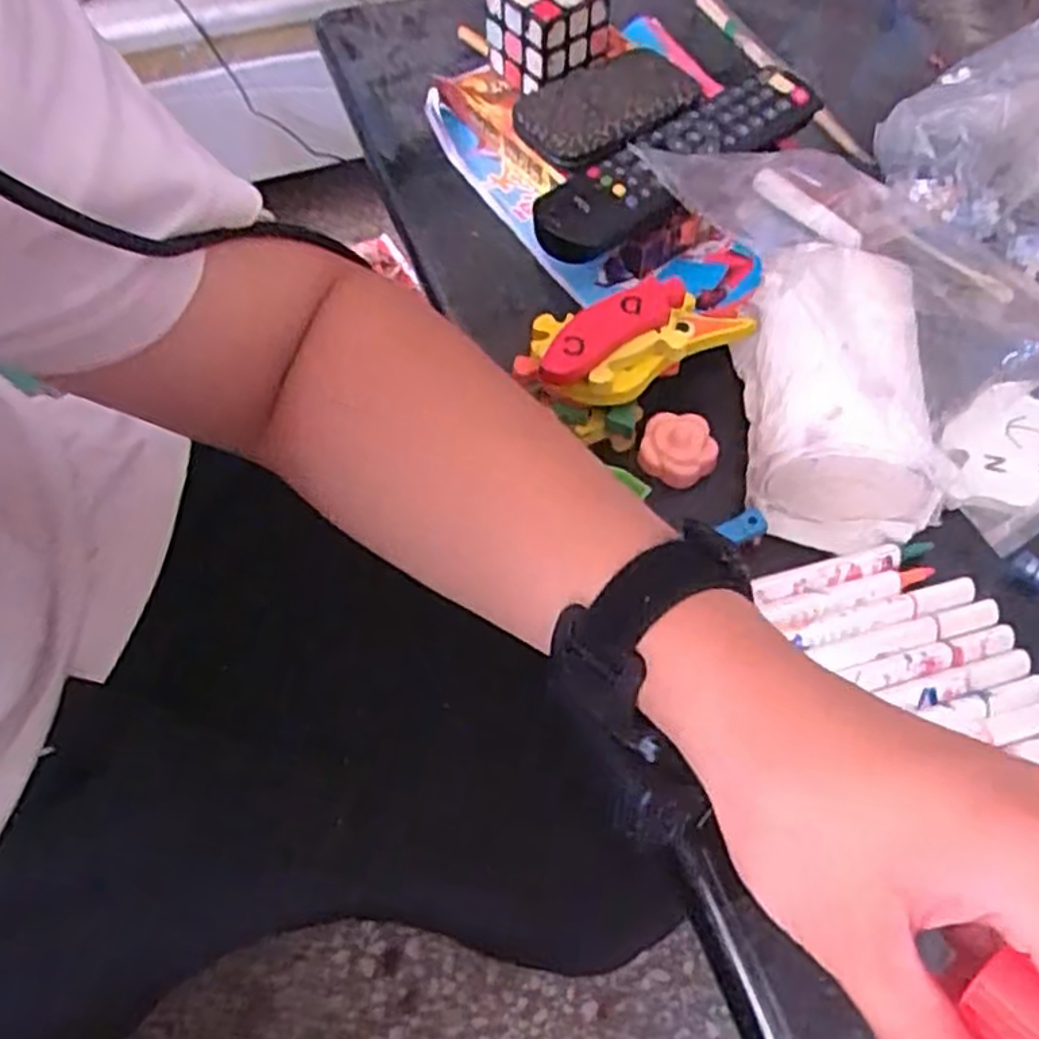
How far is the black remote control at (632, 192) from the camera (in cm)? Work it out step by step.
Edges: (540, 246), (812, 90)
Real span across the view ≈ 16.8 cm
Apparent span = √((812 − 540)² + (246 − 90)²) = 314 px
Focal length ≈ 860 px
Depth = focal length × real span ÷ apparent span = 860 × 16.8 ÷ 314 = 46.0 cm
